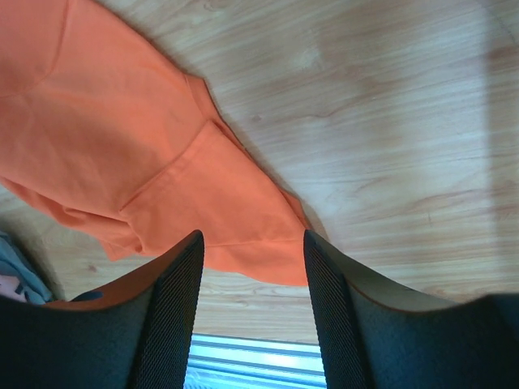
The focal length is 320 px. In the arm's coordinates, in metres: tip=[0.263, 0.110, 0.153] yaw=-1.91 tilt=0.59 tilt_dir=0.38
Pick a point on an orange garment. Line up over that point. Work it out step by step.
Orange garment: pixel (117, 145)
Spot straight below the gripper: (321, 153)
Offset right in the picture ≈ -0.207 m
Offset up in the picture ≈ -0.011 m (measured parallel to the ground, though from here the point appears above the landing spot)
Picture right, in the arm's axes = (cos(yaw), sin(yaw)) = (cos(-1.91), sin(-1.91)) = (-0.333, -0.943)
Picture up, in the arm's axes = (-sin(yaw), cos(yaw)) = (0.943, -0.333)
Move = offset right × picture right + offset up × picture up = -0.207 × (-0.333, -0.943) + (-0.011) × (0.943, -0.333) = (0.059, 0.199) m
Target = tip + move = (0.263, 0.110) + (0.059, 0.199) = (0.322, 0.309) m
Distance to move = √(0.059² + 0.199²) = 0.208 m
Already lined up (within 0.02 m)? 0.208 ≥ 0.02, so no
